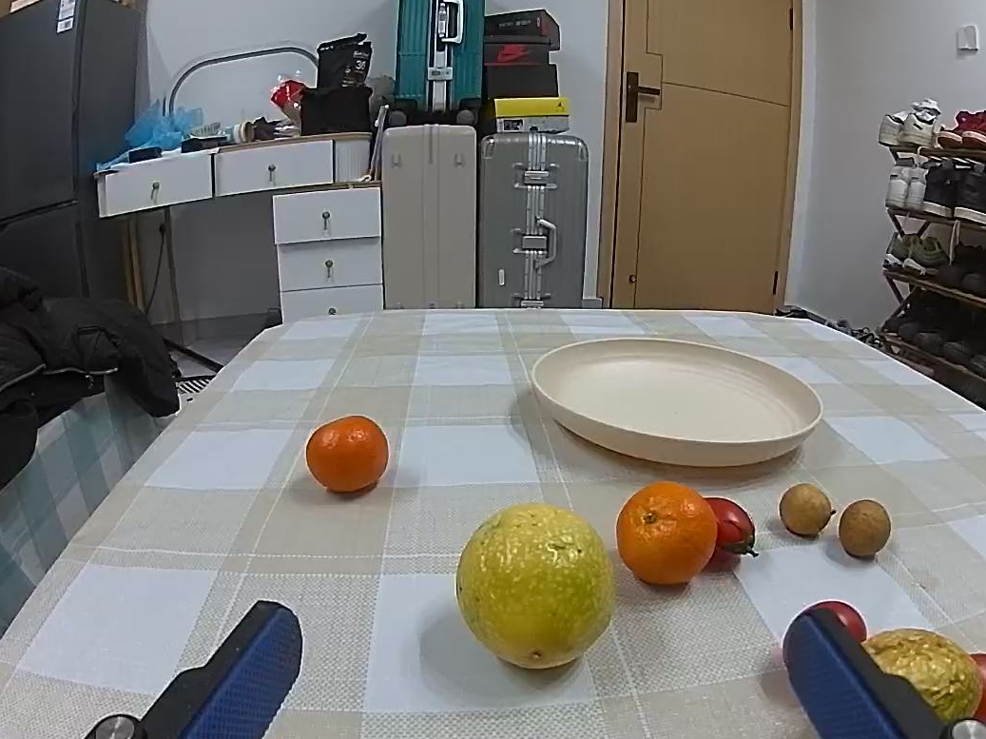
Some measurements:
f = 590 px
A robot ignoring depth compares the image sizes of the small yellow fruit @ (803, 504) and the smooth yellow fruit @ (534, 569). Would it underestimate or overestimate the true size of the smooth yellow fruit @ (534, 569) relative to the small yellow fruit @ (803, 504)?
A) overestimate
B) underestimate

A

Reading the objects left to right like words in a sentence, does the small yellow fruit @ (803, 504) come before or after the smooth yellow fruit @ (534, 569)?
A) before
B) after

B

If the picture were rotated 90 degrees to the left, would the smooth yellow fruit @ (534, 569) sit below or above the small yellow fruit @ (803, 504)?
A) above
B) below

B

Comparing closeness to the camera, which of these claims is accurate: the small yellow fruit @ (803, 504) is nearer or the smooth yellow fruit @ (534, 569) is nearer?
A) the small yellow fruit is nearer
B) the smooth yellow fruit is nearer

B

